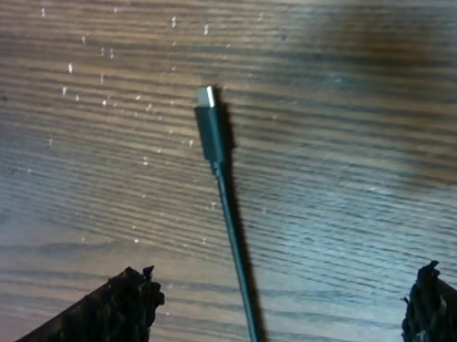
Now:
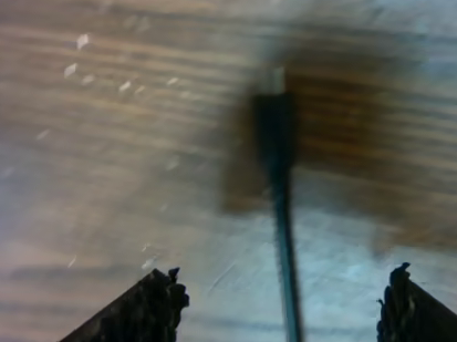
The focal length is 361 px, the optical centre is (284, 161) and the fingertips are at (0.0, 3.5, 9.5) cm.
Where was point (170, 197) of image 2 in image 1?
[147, 187]
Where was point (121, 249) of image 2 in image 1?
[116, 230]
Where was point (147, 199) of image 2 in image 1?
[130, 190]
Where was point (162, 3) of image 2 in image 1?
[123, 37]
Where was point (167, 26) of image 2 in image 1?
[129, 54]
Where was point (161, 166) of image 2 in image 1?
[138, 163]
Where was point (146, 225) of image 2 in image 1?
[132, 210]
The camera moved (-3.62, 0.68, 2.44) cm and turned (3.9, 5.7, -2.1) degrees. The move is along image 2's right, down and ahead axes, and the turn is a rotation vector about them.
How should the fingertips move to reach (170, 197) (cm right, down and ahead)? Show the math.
Match in image 1: (147, 187)
Lens distortion: small
With the camera's turn undone = (147, 187) rotated by (-3.9, -5.7, 2.1) degrees = (102, 208)
Shift in x = 102 - 170 = -68 px
Pixels from centre = 102 - 284 = -182 px
Depth = (focal length · move right - pixels from centre · move ahead) / shift = (361 · (-3.62) - (-182) · 2.44) / (-68) = (-1306.82 - (-444.08)) / (-68) = -862.74 / (-68) = 12.7 cm
Right of the camera = (x - centre x) · depth / focal length = (170 - 284) · 12.7 / 361 = -4.0 cm
Down from the camera = (y - centre y) · depth / focal length = (197 - 161) · 12.7 / 361 = 1.3 cm
From the fingertips = (right, down, depth) - fingertips = (-4.0, 1.3, 12.7) - (0.0, 3.5, 9.5) = (-4.0, -2.2, 3.2) cm
Between the fingers? no
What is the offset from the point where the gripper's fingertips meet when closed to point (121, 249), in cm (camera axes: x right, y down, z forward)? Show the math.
Match in image 1: (116, 230)
Lens distortion: small
With the camera's turn undone = (116, 230) rotated by (-3.9, -5.7, 2.1) degrees = (64, 253)
Shift in x = 64 - 121 = -57 px
Pixels from centre = 64 - 284 = -220 px
Depth = (focal length · move right - pixels from centre · move ahead) / shift = (361 · (-3.62) - (-220) · 2.44) / (-57) = (-1306.82 - (-536.8)) / (-57) = -770.02 / (-57) = 13.5 cm
Right of the camera = (x - centre x) · depth / focal length = (121 - 284) · 13.5 / 361 = -6.1 cm
Down from the camera = (y - centre y) · depth / focal length = (249 - 161) · 13.5 / 361 = 3.3 cm
From the fingertips = (right, down, depth) - fingertips = (-6.1, 3.3, 13.5) - (0.0, 3.5, 9.5) = (-6.1, -0.2, 4.0) cm
Between the fingers? no
